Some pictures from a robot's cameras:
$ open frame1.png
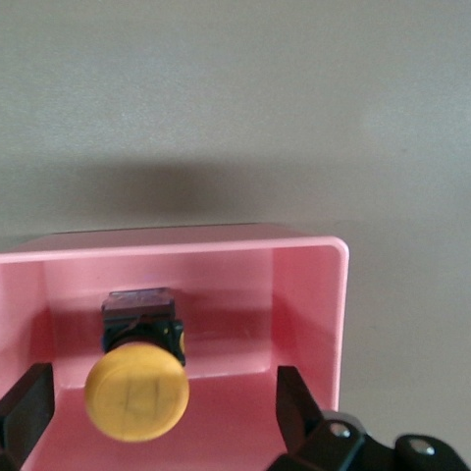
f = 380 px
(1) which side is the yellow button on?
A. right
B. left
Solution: B
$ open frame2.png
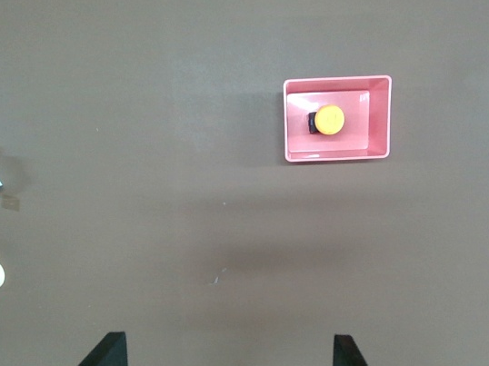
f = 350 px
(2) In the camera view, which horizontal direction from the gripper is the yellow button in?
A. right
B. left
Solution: A
